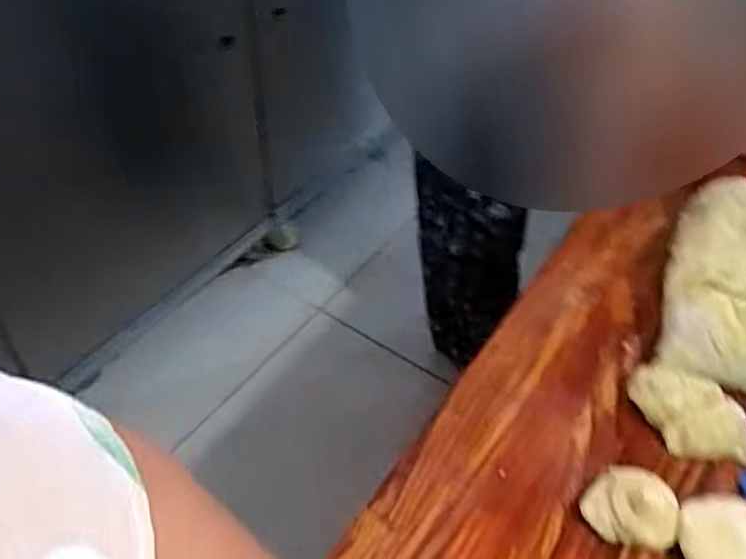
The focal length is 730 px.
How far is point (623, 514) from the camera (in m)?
0.634
